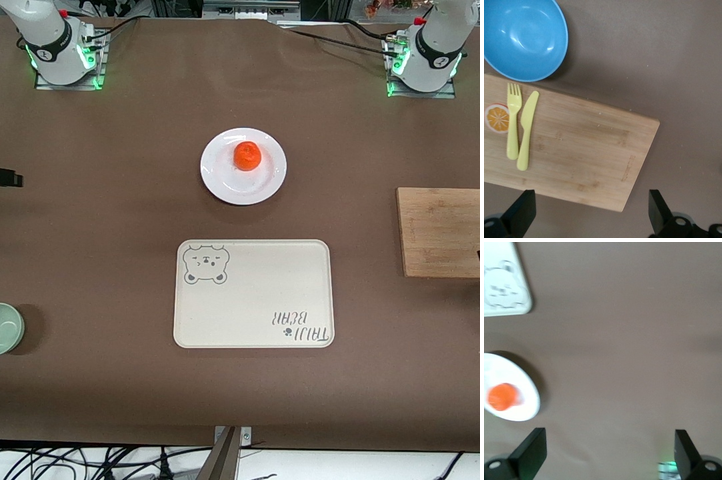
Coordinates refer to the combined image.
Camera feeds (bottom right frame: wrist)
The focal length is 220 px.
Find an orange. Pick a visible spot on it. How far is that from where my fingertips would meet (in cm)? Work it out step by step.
Where the fingertips would meet: at (612, 434), depth ~ 16.4 cm
Orange: at (501, 396), depth ~ 57.6 cm
Ahead = object depth - fingertip depth = 57.6 - 16.4 = 41.2 cm
Right of the fingertips ~ -32.1 cm
Down from the fingertips ~ 5.1 cm
Distance = sqrt(ahead**2 + right**2 + down**2) = sqrt(41.2**2 + (-32.1)**2 + 5.1**2) = 52.5 cm
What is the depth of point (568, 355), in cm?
52.9
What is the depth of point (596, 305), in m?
0.452
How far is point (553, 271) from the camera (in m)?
0.438
